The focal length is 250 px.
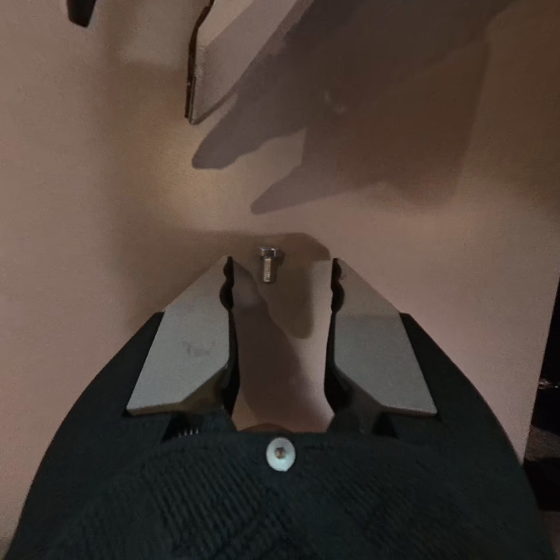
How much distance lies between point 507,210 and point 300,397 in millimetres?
186

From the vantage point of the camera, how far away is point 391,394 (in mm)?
64

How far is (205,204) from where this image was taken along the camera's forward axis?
158 millimetres

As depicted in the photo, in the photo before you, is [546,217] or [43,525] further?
[546,217]

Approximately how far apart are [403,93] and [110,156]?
0.188m

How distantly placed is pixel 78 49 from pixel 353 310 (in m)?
0.219

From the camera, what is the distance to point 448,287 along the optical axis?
164 mm

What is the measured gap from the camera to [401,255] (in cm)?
16.2

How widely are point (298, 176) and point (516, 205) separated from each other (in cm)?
14.6

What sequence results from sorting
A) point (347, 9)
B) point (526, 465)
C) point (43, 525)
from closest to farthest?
point (43, 525) < point (347, 9) < point (526, 465)

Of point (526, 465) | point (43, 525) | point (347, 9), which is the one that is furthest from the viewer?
point (526, 465)

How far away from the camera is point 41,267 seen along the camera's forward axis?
15.8cm

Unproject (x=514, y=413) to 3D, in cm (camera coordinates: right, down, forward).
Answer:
(16.3, 9.3, 16.9)

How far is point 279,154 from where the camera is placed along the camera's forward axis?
0.157 metres

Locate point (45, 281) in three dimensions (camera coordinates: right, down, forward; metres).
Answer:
(-0.148, 0.001, 0.159)

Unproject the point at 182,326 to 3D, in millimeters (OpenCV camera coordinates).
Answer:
(-34, 16, 86)

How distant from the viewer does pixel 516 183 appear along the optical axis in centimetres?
16.1

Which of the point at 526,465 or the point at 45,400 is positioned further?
the point at 526,465

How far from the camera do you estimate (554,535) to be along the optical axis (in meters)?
0.239

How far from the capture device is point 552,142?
6.29 inches

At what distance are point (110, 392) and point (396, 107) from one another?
20.4cm

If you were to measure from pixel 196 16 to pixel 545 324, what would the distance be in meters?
0.300

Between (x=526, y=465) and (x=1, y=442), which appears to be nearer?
(x=1, y=442)
